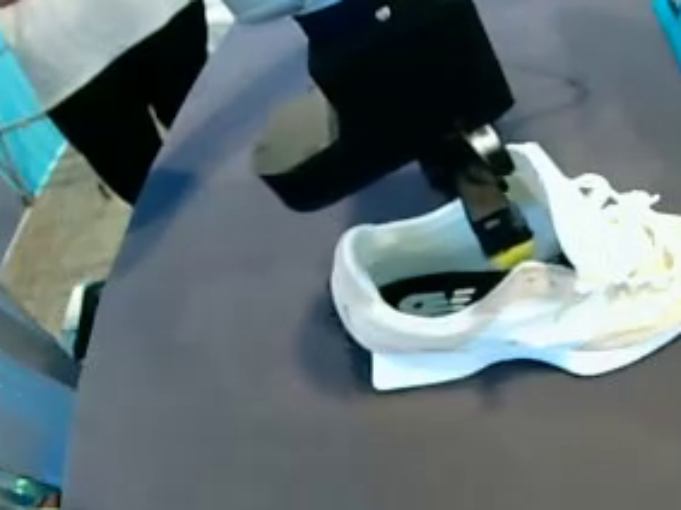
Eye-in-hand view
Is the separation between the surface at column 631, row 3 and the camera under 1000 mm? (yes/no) yes
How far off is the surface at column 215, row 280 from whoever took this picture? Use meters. 0.479
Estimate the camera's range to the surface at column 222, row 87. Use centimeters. 67.6
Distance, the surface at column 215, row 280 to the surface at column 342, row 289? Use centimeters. 21.1
